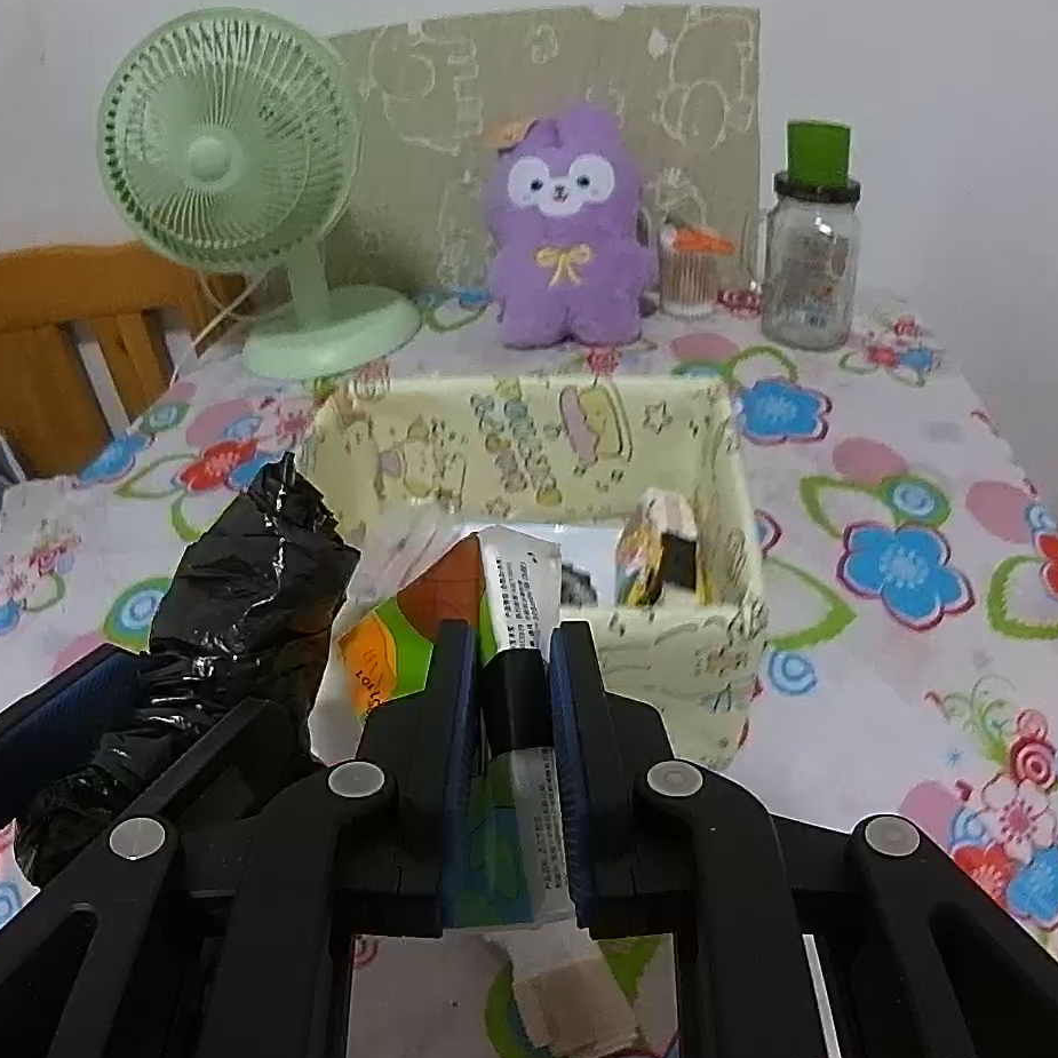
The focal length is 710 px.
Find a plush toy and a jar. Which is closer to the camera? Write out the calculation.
Plush toy: pixel (570, 272), depth: about 56.0 cm
Jar: pixel (811, 252), depth: about 50.9 cm
Comparison: 50.9 < 56.0
Answer: jar
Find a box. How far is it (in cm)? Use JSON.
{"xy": [538, 448], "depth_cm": 35.8}
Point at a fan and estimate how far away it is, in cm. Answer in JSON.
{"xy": [227, 154], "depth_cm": 44.4}
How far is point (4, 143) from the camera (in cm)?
67.3
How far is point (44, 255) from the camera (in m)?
0.734
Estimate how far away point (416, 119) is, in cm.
63.2
